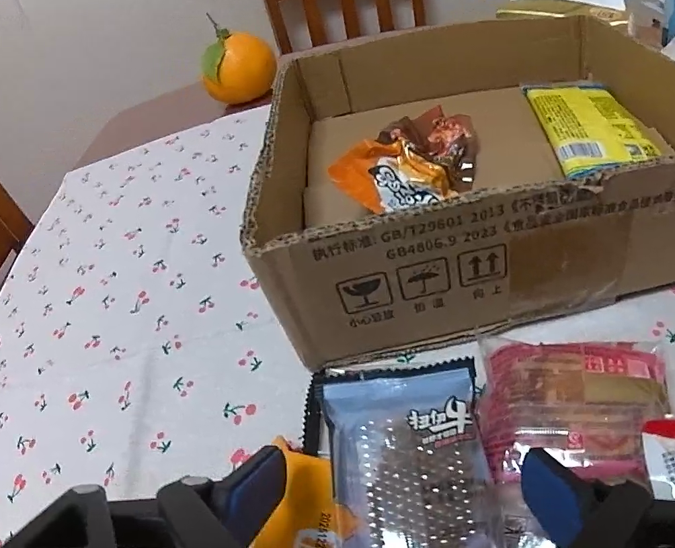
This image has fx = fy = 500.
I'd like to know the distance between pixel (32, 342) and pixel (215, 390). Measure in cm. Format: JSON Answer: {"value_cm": 17.8}
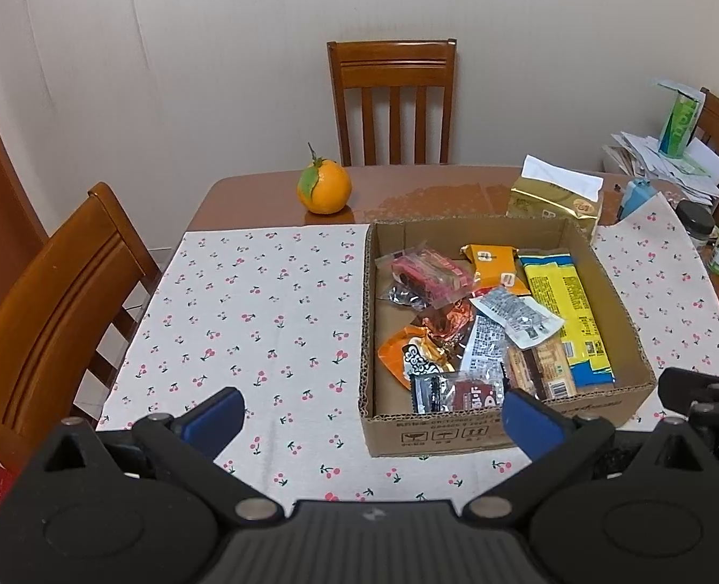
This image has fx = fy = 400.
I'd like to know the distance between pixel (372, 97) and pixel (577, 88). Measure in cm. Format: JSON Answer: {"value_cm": 70.5}
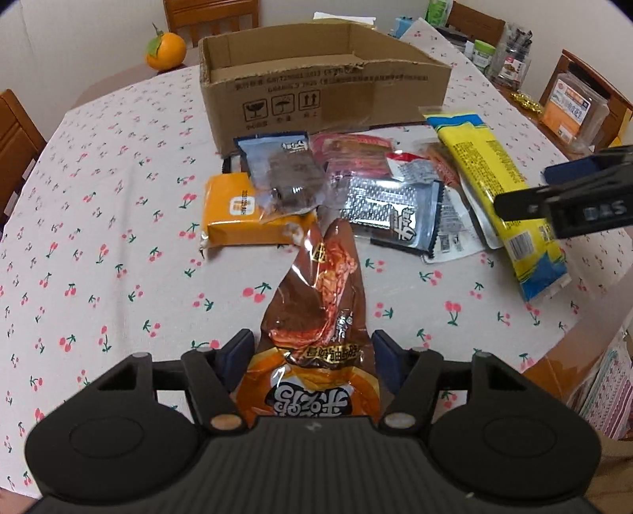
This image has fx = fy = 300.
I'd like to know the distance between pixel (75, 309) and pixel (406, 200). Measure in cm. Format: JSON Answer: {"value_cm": 25.6}
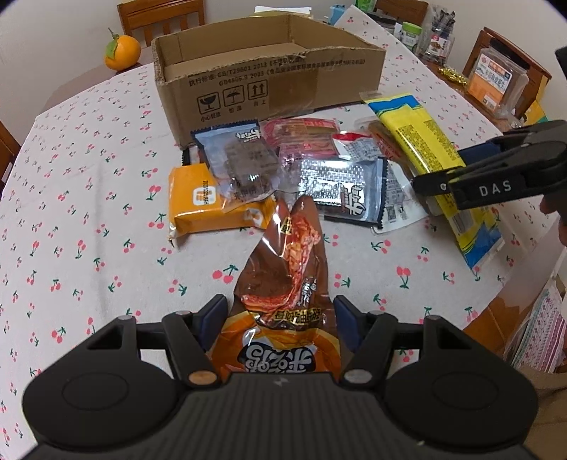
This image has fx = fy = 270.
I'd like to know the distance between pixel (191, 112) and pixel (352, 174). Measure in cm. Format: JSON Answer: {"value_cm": 15.1}
